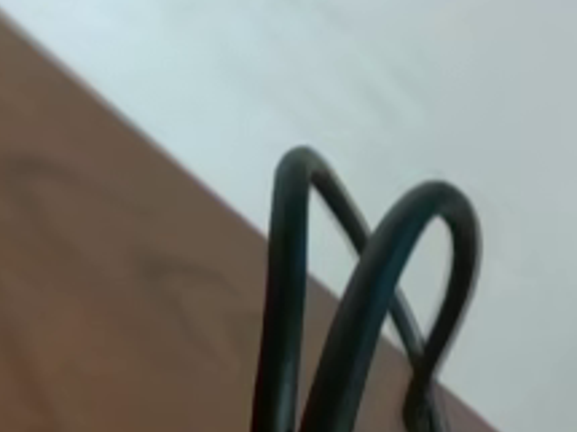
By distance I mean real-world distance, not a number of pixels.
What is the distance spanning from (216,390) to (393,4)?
0.260m

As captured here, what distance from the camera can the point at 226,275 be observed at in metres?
0.615

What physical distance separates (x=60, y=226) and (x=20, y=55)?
0.109 m

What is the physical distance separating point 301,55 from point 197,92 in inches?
2.92

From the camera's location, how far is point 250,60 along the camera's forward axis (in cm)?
54.9

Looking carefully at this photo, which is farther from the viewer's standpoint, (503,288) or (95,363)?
(503,288)

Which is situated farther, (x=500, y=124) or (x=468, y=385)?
(x=468, y=385)

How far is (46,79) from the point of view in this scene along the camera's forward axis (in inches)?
20.35

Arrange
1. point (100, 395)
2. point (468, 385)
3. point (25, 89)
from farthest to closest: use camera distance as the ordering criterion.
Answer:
1. point (468, 385)
2. point (25, 89)
3. point (100, 395)

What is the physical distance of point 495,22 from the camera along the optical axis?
0.540 meters

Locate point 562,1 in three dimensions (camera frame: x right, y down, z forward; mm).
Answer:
(167, -132, 532)

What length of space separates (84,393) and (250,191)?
0.247 m

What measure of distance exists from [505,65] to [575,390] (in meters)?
0.496

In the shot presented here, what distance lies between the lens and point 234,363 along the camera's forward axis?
1.893 ft

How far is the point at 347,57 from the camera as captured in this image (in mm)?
553

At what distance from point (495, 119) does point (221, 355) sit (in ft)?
0.814

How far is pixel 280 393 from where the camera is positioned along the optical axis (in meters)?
0.087

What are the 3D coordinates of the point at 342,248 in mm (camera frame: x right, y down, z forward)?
(42, 25, 703)

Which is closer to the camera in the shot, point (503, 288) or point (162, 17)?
point (162, 17)

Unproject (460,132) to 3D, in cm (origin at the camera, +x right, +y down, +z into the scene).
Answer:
(12.0, -5.9, 61.6)

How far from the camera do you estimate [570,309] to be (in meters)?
0.814

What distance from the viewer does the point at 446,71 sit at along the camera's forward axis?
0.570 metres

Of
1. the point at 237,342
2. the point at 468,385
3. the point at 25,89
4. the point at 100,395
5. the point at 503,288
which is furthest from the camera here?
the point at 468,385
